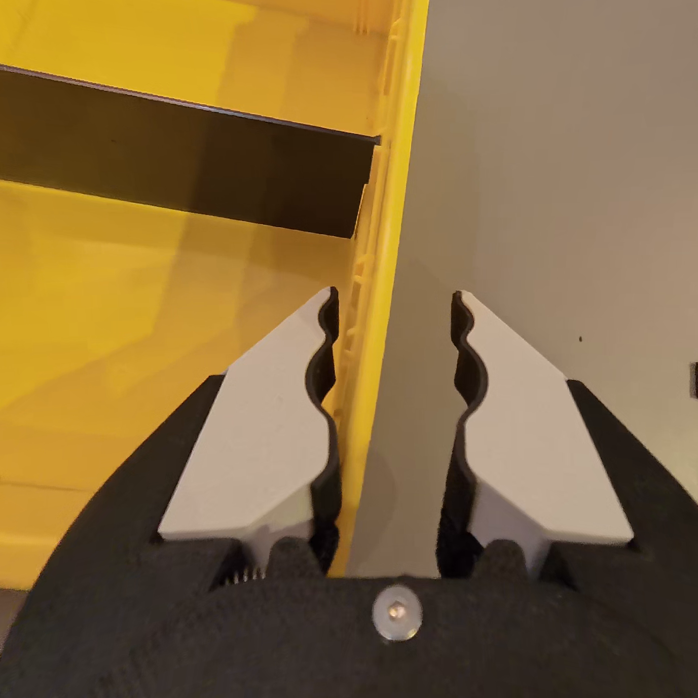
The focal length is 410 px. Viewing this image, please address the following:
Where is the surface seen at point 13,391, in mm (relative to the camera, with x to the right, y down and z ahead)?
(-135, 16, 189)

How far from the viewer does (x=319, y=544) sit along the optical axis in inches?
4.07

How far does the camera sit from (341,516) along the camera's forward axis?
101mm

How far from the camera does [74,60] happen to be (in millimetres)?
218

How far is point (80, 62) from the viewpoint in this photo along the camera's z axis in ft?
0.716

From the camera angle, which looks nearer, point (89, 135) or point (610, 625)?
point (610, 625)

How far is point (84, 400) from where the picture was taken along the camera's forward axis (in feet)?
0.615

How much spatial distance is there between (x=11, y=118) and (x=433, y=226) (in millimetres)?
175

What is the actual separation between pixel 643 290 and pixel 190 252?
229mm

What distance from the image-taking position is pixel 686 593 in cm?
5.2

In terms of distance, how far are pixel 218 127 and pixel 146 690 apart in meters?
0.152

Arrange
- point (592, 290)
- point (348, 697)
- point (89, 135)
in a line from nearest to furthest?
point (348, 697), point (89, 135), point (592, 290)

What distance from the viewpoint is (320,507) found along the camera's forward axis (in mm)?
75

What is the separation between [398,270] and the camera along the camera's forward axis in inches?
7.97

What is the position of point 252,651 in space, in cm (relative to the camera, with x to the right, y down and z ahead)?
(-1.0, 3.4, 5.0)

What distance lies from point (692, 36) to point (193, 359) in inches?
14.03

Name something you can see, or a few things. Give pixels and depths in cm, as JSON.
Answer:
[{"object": "grey table", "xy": [567, 109], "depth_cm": 22.0}]

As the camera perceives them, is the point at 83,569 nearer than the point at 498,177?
Yes
